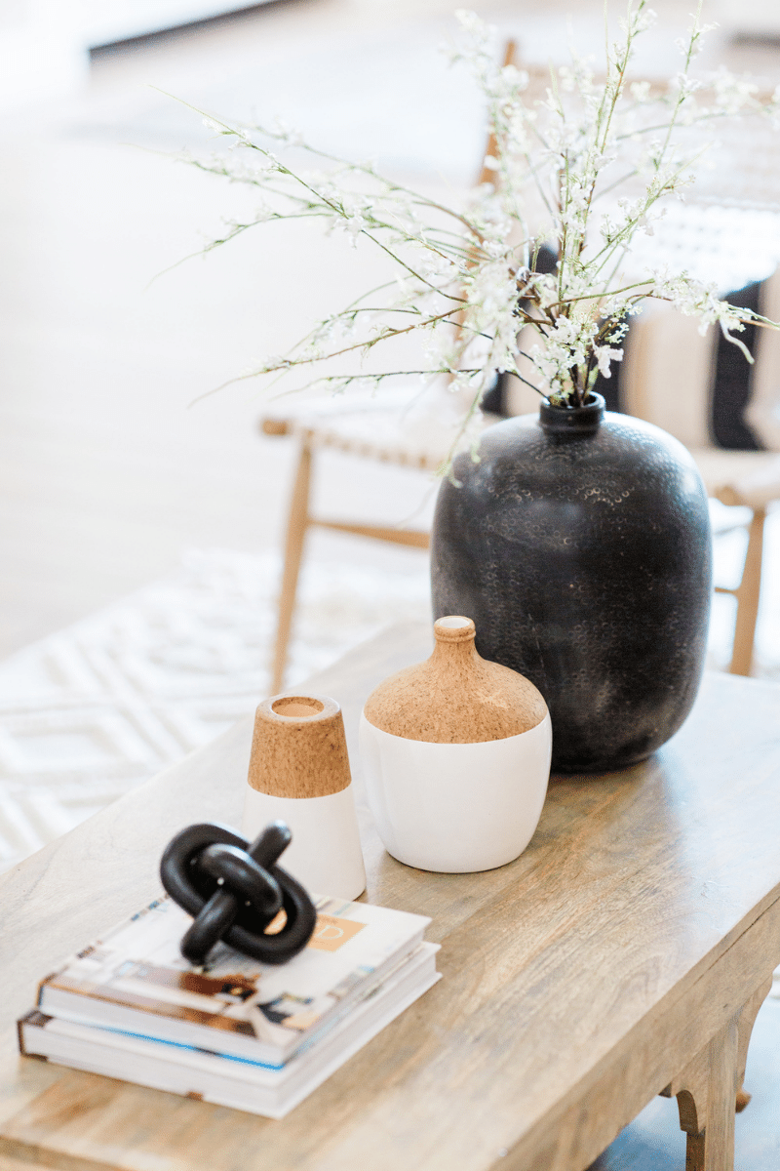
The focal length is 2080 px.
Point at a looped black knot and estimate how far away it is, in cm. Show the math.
Location: (236, 892)
Opposite edges: (171, 839), (304, 947)
Apparent size = sqrt((304 - 171)**2 + (947 - 839)**2) = 171 px
Real size ~ 11.9 cm
Depth = focal length * real size / apparent size = 2080 * 11.9 / 171 = 144.7 cm
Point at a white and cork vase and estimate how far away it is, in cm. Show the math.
Location: (456, 756)
Opposite edges: (453, 616), (456, 871)
Apparent size = sqrt((456 - 453)**2 + (871 - 616)**2) = 255 px
Real size ~ 20.4 cm
Depth = focal length * real size / apparent size = 2080 * 20.4 / 255 = 166.4 cm
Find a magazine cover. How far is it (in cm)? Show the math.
Location: (232, 977)
Opposite edges: (39, 994), (421, 938)
Apparent size = sqrt((421 - 39)**2 + (994 - 938)**2) = 386 px
Real size ~ 27.0 cm
Depth = focal length * real size / apparent size = 2080 * 27.0 / 386 = 145.5 cm
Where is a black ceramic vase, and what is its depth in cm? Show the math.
Location: (582, 574)
Opposite edges: (533, 416), (639, 760)
Apparent size = sqrt((639 - 533)**2 + (760 - 416)**2) = 360 px
Real size ~ 30.5 cm
Depth = focal length * real size / apparent size = 2080 * 30.5 / 360 = 176.2 cm
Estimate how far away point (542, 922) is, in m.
1.621
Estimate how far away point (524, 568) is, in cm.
174.5
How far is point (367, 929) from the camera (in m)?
1.518
